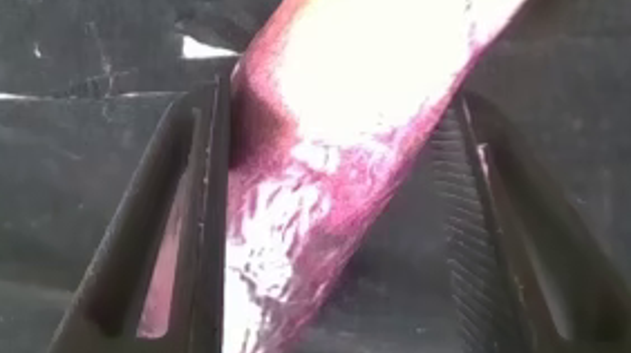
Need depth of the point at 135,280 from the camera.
3.6 in
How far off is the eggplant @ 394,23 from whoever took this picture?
4.3 in
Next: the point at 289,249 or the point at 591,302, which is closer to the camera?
the point at 591,302
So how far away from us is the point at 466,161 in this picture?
4.4 in
